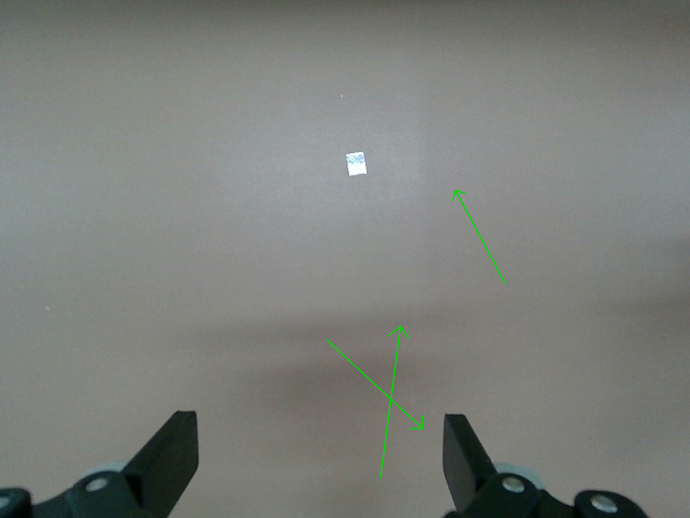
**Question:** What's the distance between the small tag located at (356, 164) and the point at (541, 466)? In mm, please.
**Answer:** I'd say 521 millimetres.

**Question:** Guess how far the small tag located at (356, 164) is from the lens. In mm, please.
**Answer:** 573 millimetres.

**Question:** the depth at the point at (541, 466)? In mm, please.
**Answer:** Approximately 618 millimetres.

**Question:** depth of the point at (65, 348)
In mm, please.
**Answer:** The camera is 585 millimetres from the point at (65, 348).

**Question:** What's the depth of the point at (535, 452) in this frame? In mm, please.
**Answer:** That's 615 millimetres.

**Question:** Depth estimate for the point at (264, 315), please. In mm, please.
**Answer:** Depth: 588 millimetres.

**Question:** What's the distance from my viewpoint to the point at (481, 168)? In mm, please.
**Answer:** Roughly 578 millimetres from the viewpoint.

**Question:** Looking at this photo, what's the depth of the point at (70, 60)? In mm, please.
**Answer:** 551 millimetres, roughly.

